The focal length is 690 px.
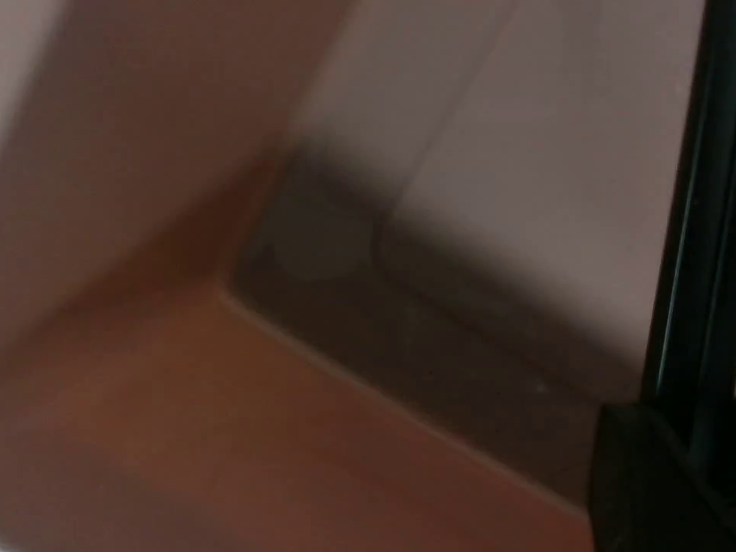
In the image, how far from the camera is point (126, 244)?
0.512 ft

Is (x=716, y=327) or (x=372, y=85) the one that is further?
(x=372, y=85)

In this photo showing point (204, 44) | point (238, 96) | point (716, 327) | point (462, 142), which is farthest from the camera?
point (462, 142)

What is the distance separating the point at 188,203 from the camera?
169 mm

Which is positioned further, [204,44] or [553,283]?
[553,283]

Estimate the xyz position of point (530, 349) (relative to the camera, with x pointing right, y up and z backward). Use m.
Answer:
(0.046, -0.021, -0.196)

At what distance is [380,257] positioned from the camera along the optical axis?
197mm

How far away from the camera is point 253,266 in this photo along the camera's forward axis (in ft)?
0.664

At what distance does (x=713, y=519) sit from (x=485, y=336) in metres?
0.116

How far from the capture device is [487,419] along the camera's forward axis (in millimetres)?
201

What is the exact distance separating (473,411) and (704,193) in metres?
0.113

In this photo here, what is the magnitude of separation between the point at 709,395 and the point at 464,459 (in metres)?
0.099

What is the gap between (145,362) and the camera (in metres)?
0.169

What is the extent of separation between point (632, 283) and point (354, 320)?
7.9 cm

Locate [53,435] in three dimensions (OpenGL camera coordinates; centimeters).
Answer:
(-6.2, -3.2, -14.2)

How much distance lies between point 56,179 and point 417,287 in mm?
101

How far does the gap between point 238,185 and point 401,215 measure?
4.5 centimetres

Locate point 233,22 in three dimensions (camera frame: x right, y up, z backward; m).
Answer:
(-0.027, 0.051, -0.142)

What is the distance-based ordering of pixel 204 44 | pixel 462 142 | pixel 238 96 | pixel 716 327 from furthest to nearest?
1. pixel 462 142
2. pixel 238 96
3. pixel 204 44
4. pixel 716 327

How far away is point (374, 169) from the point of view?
0.632 ft

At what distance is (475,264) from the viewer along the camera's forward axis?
0.193 m

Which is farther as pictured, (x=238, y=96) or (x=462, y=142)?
(x=462, y=142)

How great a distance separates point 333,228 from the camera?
19.7 cm
